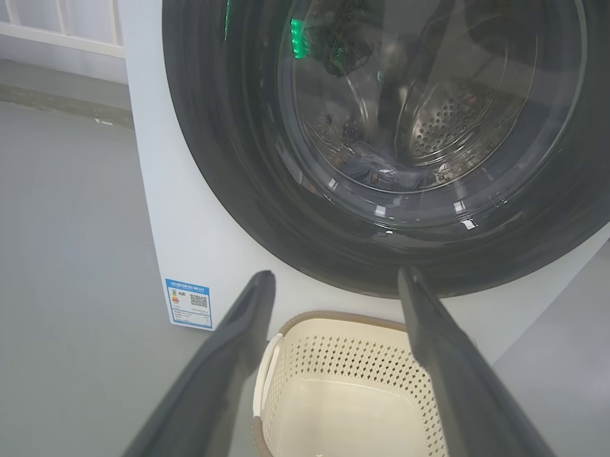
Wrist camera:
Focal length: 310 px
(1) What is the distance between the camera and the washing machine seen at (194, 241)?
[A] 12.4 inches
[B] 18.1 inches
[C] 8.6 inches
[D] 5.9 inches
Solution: [B] 18.1 inches
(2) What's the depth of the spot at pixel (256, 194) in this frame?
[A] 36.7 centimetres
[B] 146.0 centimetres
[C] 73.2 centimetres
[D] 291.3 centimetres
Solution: [A] 36.7 centimetres
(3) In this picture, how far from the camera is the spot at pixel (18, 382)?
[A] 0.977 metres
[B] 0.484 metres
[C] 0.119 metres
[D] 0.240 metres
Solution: [B] 0.484 metres
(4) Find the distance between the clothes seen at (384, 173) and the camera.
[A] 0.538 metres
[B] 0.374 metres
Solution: [B] 0.374 metres
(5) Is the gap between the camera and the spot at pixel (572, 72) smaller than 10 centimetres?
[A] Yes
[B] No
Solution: [B] No
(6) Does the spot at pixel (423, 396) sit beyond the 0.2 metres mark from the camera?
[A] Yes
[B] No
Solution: [A] Yes
